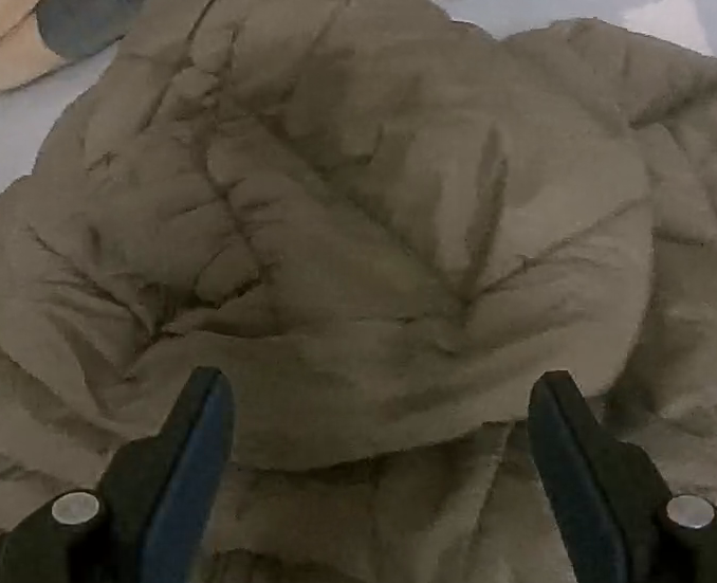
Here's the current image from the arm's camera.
the spot at pixel <601, 450> distance from viewpoint:
3.5 inches
the spot at pixel <216, 328> distance from viewpoint:
8.4 inches
the spot at pixel <529, 472> distance from viewpoint:
7.0 inches
the spot at pixel <67, 405> distance from viewpoint:
8.9 inches
the spot at pixel <711, 107> distance from viewpoint:
9.8 inches
the spot at pixel <426, 234> distance from viewpoint:
8.2 inches
